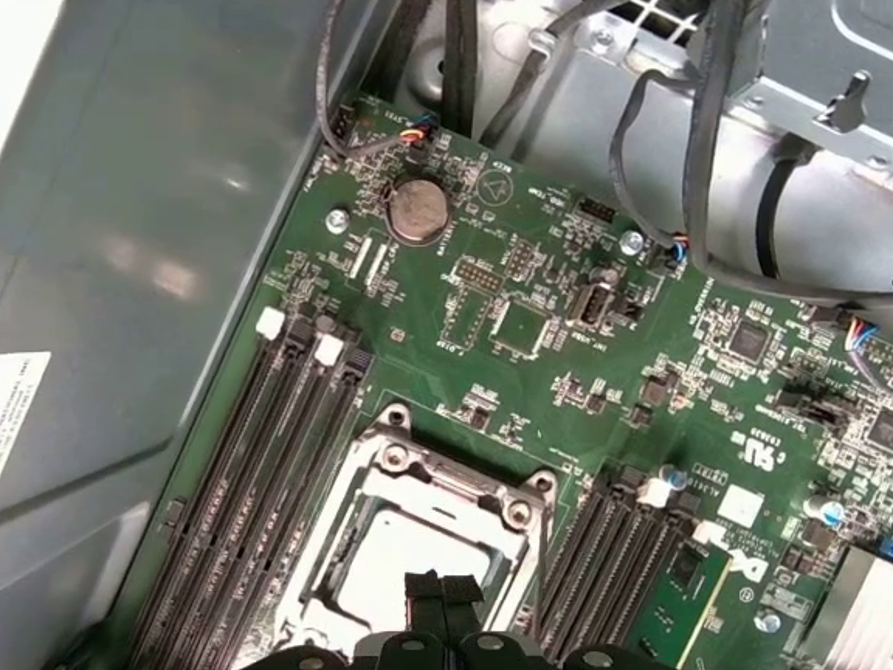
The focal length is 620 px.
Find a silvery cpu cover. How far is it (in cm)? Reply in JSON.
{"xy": [455, 480], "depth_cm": 20.6}
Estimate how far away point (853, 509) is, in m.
0.21
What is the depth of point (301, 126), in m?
0.19
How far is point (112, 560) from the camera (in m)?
0.21
